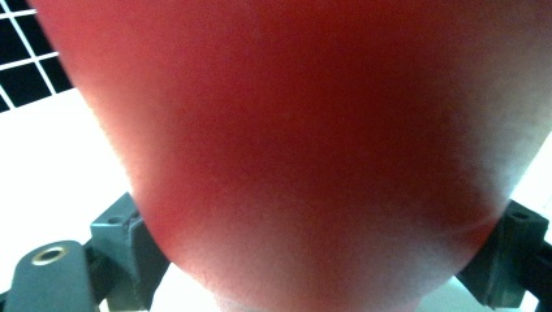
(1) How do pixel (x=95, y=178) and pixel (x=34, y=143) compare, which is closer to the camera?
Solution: Pixel (x=95, y=178) is nearer.
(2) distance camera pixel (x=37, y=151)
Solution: The depth is 25.8 centimeters.
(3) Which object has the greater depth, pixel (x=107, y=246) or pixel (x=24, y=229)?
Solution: Pixel (x=24, y=229), I'd say.
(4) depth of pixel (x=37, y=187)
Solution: It's about 21.5 centimeters away.
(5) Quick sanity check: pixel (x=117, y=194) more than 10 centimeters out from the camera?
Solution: yes
